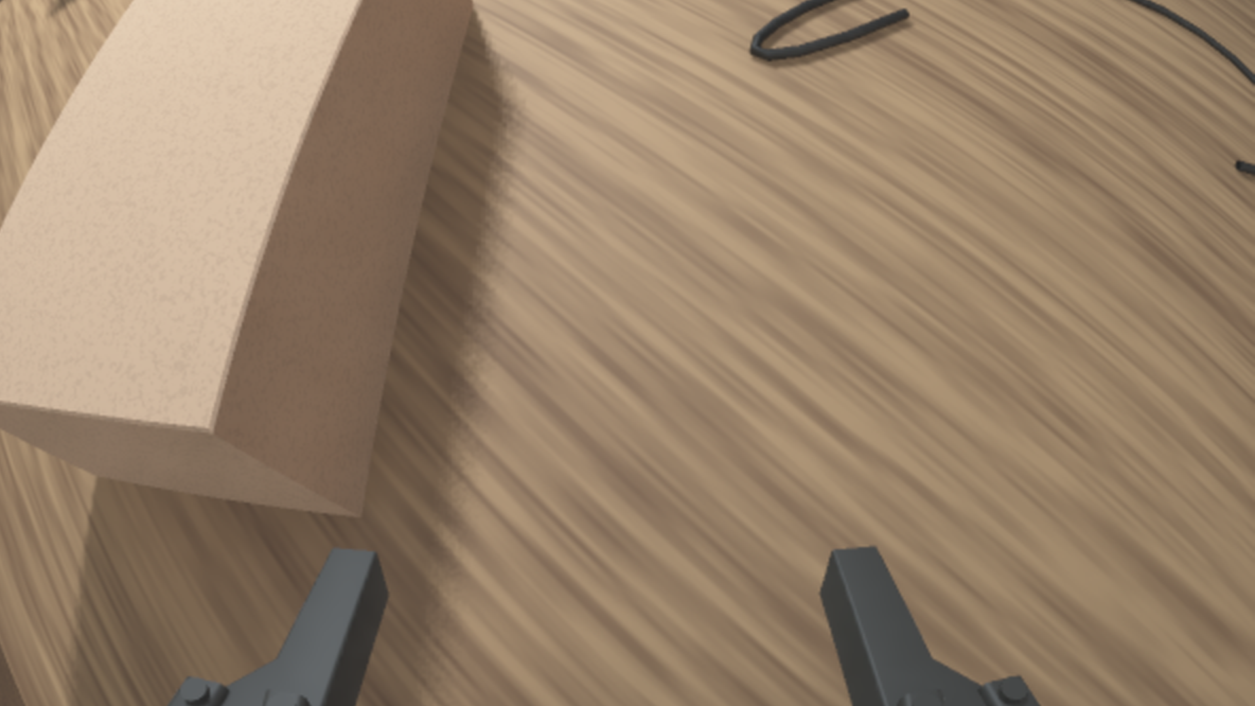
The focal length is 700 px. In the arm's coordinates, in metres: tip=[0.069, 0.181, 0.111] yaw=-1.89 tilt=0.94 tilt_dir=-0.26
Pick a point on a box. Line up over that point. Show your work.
Box: pixel (232, 204)
Spot straight below the gripper: (624, 606)
Gap right in the picture ≈ -0.088 m
Gap up in the picture ≈ 0.081 m
Picture right, in the arm's axes = (cos(yaw), sin(yaw)) = (cos(-1.89), sin(-1.89)) = (-0.314, -0.949)
Picture up, in the arm's axes = (-sin(yaw), cos(yaw)) = (0.949, -0.314)
Move = gap right × picture right + gap up × picture up = -0.088 × (-0.314, -0.949) + 0.081 × (0.949, -0.314) = (0.105, 0.058) m
Goal = tip + move = (0.069, 0.181) + (0.105, 0.058) = (0.174, 0.239) m
Length of the move = √(0.105² + 0.058²) = 0.120 m
Lined up before the move (within 0.02 m)? 0.120 ≥ 0.02, so no
